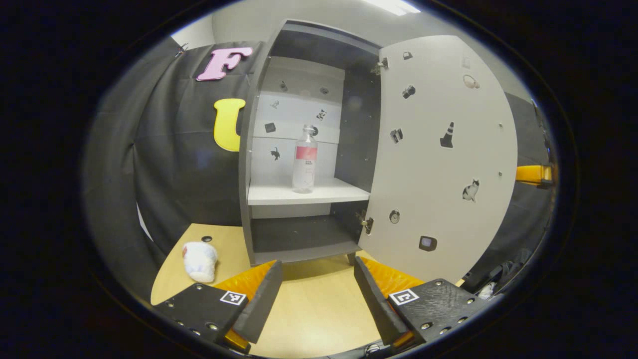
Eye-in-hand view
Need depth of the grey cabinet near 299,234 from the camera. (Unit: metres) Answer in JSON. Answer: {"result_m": 0.550}
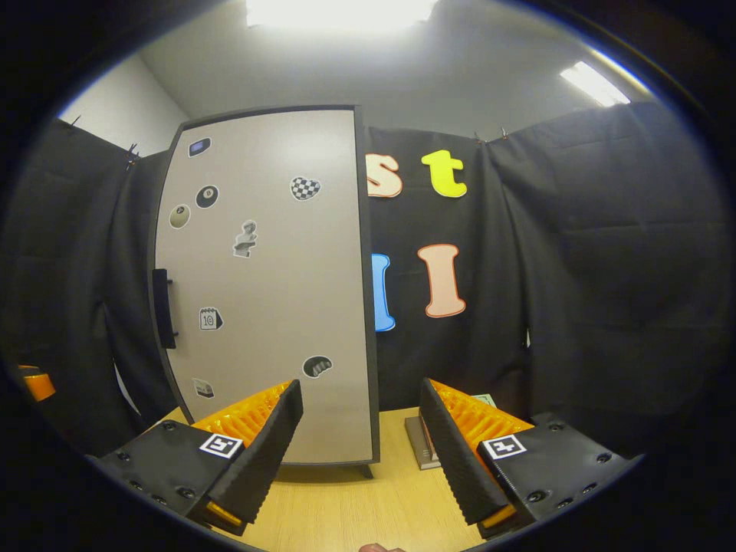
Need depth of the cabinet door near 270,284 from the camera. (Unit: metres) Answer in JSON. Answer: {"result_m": 0.351}
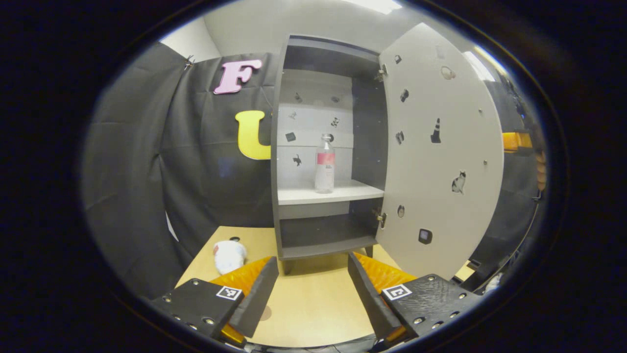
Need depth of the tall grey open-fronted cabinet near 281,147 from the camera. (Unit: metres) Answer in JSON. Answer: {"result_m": 0.656}
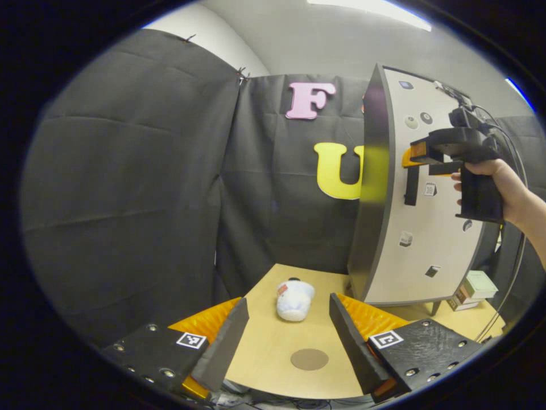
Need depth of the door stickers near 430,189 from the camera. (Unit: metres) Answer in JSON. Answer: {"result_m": 0.320}
